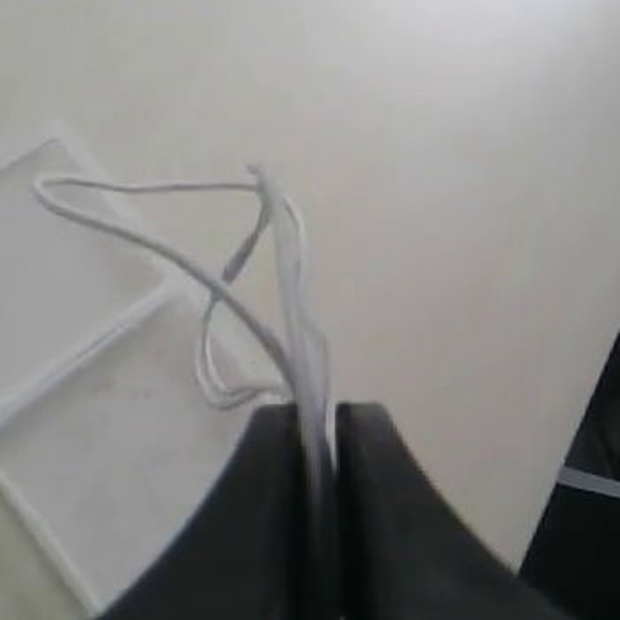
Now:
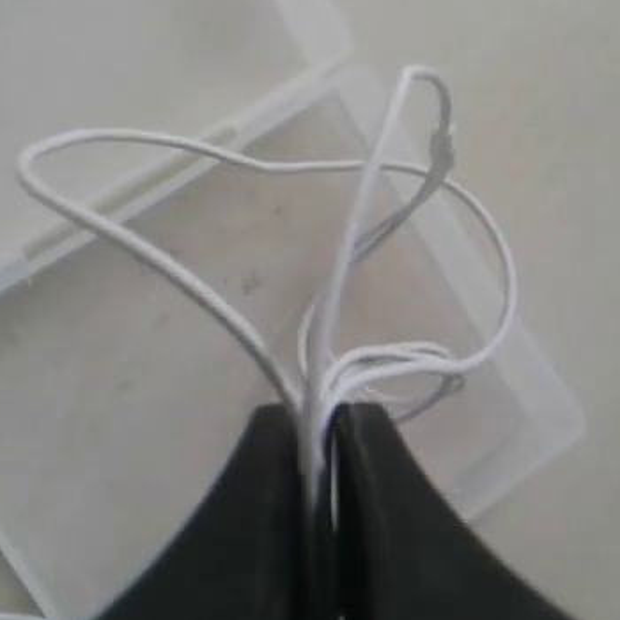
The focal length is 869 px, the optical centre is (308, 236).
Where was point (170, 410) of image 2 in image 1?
[114, 455]
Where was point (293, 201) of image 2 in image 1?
[165, 346]
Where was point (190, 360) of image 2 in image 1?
[122, 430]
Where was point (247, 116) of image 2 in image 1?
[137, 308]
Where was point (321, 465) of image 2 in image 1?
on the gripper
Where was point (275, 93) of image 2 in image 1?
[150, 296]
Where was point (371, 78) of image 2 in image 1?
[198, 283]
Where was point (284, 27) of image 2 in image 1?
[151, 265]
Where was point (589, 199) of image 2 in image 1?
[321, 326]
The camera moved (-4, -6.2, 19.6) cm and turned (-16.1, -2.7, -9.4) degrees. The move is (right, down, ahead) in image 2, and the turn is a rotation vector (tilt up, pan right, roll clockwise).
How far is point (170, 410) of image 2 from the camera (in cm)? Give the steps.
In image 1: (114, 455)
Lens distortion: small
With the camera's turn undone = (114, 455) rotated by (16.1, 2.7, 9.4) degrees = (149, 177)
Shift in y = 177 - 410 = -233 px
Pixels from centre = 177 - 236 = -59 px
Depth = (focal length * move down - pixels from centre * move ahead) / shift = (869 * (-6.2) - (-59) * 19.6) / (-233) = (-5387.8 - (-1156.4)) / (-233) = -4231.4 / (-233) = 18.2 cm
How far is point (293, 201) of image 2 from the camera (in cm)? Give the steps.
In image 1: (165, 346)
Lens distortion: small
With the camera's turn undone = (165, 346) rotated by (16.1, 2.7, 9.4) degrees = (210, 80)
Shift in y = 80 - 201 = -121 px
Pixels from centre = 80 - 236 = -156 px
Depth = (focal length * move down - pixels from centre * move ahead) / shift = (869 * (-6.2) - (-156) * 19.6) / (-121) = (-5387.8 - (-3057.6)) / (-121) = -2330.2 / (-121) = 19.3 cm
